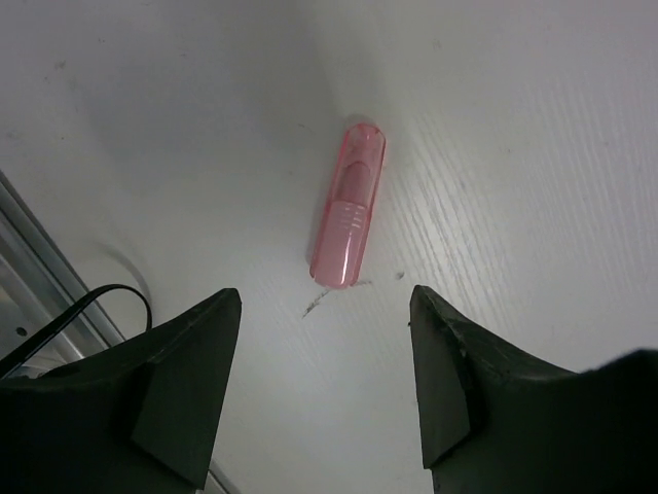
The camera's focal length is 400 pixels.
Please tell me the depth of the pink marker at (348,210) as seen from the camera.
approximately 20.3 cm
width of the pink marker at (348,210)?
approximately 2.4 cm
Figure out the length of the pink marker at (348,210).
approximately 8.6 cm
